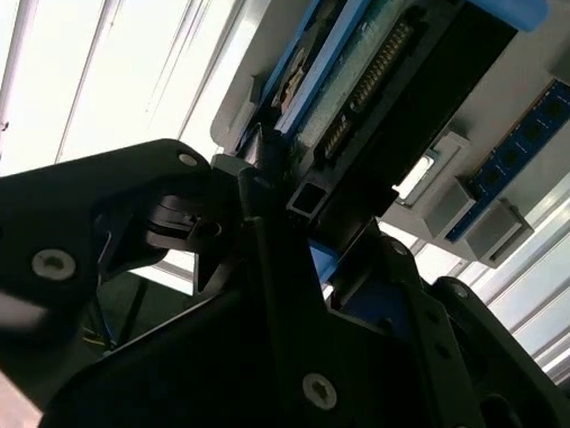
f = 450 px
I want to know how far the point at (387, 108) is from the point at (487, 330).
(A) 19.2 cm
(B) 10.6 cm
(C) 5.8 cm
C
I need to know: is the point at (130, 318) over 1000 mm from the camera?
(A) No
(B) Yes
B
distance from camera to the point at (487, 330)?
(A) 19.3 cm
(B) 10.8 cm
B
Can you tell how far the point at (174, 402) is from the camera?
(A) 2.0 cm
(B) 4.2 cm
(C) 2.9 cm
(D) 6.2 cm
D
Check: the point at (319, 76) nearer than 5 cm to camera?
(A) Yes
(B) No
B
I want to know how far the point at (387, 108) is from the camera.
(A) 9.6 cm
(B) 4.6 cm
A
